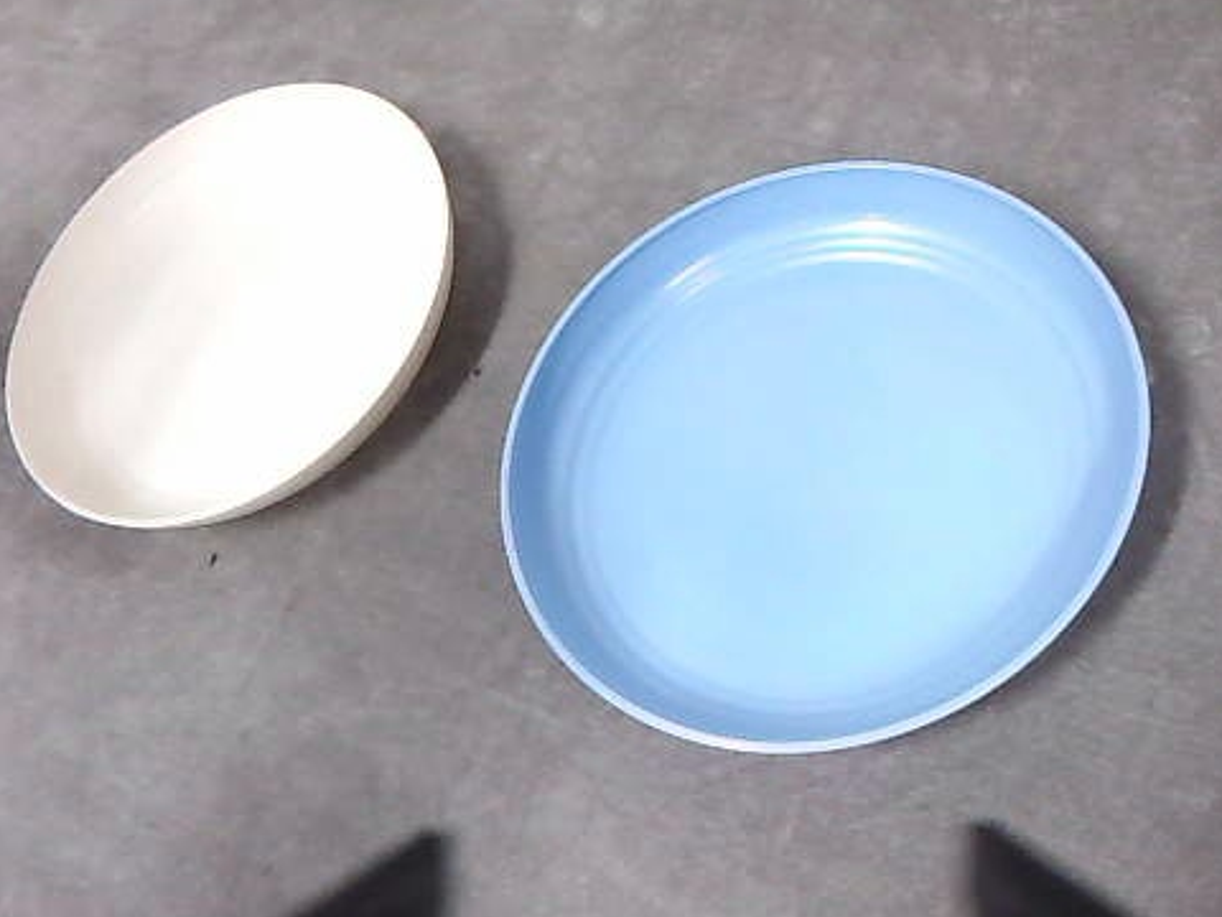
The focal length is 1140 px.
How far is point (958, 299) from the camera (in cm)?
37.3
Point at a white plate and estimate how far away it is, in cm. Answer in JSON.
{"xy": [230, 317], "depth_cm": 47.0}
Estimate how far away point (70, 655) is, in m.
0.44
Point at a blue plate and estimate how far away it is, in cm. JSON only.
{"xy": [828, 444], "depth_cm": 36.9}
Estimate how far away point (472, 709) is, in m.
0.38
